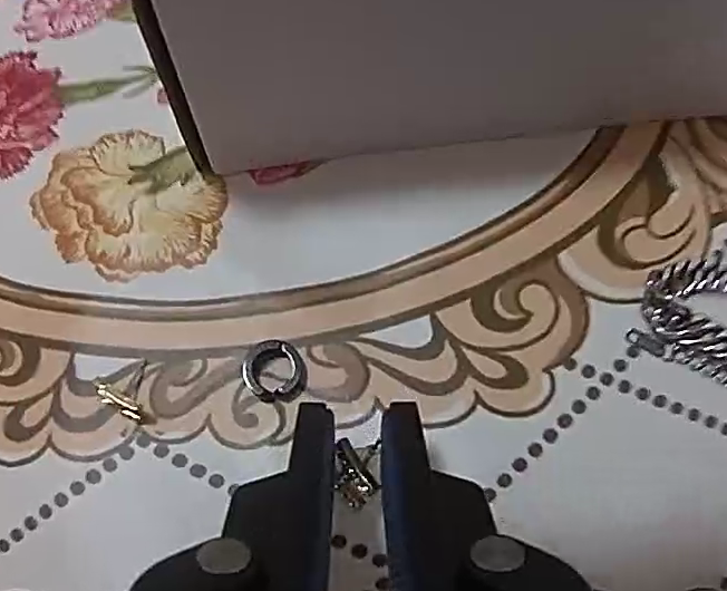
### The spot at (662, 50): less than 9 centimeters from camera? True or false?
False

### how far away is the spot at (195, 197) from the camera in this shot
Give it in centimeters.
16.1 centimeters

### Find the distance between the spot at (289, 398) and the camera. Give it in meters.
0.144 meters

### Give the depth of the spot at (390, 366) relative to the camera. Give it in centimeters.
14.7 centimeters

